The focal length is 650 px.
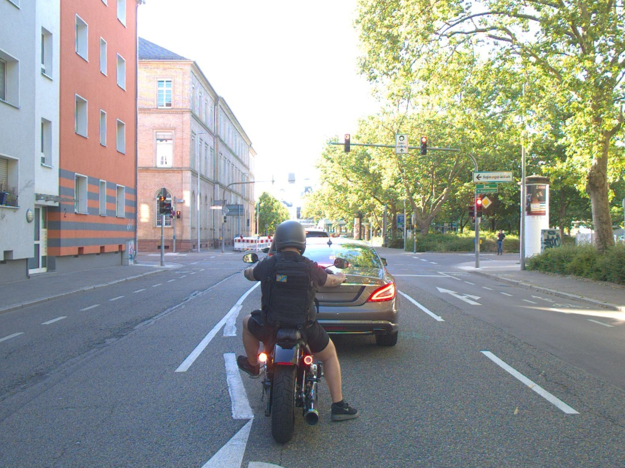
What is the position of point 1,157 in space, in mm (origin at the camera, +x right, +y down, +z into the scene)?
(-8636, -2016, 18070)

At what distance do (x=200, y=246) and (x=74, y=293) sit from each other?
31.9 metres

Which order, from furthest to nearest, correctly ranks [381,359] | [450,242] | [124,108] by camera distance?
[450,242] > [124,108] > [381,359]

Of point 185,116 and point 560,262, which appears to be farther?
point 185,116

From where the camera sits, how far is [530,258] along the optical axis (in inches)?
1036

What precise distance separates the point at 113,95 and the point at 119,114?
1.09 m

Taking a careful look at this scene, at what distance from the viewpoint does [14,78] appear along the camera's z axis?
61.6 feet

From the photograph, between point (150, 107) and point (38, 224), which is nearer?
point (38, 224)

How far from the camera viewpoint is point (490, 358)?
8.07 m

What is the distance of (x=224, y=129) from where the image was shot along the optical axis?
6656 cm

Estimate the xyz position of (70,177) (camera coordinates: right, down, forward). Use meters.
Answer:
(-8.50, -1.90, 22.79)

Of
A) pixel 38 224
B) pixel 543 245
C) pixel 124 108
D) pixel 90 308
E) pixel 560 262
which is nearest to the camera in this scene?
pixel 90 308

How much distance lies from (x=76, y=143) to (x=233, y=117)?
156 ft

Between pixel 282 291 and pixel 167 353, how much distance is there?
13.2ft

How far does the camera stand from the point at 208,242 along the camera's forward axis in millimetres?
56836

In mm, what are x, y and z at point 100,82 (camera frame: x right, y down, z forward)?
(-8487, -5772, 25917)

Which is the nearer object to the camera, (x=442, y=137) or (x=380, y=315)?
(x=380, y=315)

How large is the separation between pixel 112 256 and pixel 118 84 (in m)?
7.15

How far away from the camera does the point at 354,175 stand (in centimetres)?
7065

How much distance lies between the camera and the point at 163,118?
48304mm

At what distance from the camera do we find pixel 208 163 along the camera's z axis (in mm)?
57194

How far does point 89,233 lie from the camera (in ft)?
81.2

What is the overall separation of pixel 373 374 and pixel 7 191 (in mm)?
14689
